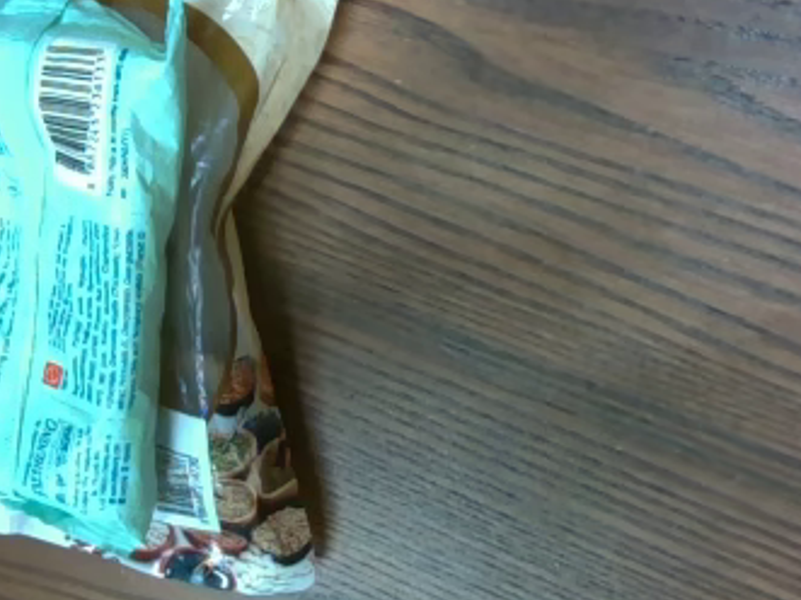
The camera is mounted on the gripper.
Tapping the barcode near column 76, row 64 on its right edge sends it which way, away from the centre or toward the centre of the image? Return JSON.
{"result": "away from the centre"}
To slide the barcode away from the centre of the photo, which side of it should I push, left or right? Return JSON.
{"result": "right"}
